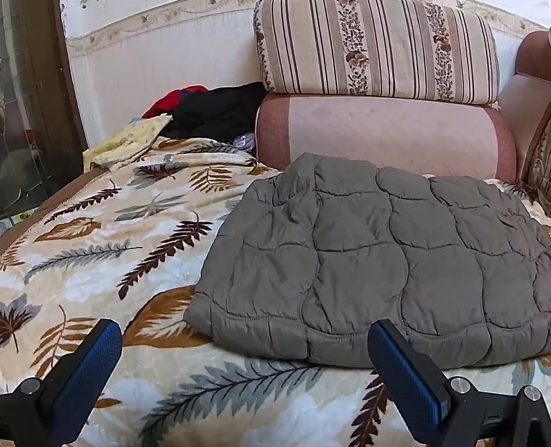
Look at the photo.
<question>Let me check the distance from the spot at (358,129) to the leaf-print blanket seen at (94,252). Give it in centimeters.</question>
<answer>69.2 centimeters</answer>
<question>Depth to the leaf-print blanket seen at (94,252), please. Give it in centimeters.</question>
<answer>47.6 centimeters</answer>
<question>Quick one: depth of the grey quilted jacket seen at (387,261)? Give it in centimeters.</question>
<answer>29.4 centimeters</answer>
<question>Say how far the grey quilted jacket seen at (387,261) is from the spot at (382,165). Give it in centimeters.</question>
<answer>53.1 centimeters</answer>
